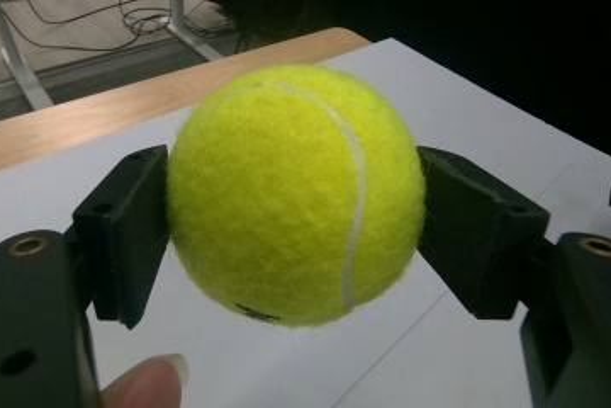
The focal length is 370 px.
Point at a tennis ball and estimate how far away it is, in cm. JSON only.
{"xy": [294, 179], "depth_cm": 8.0}
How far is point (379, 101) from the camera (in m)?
0.094
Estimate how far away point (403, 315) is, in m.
0.262
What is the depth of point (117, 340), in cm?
22.7
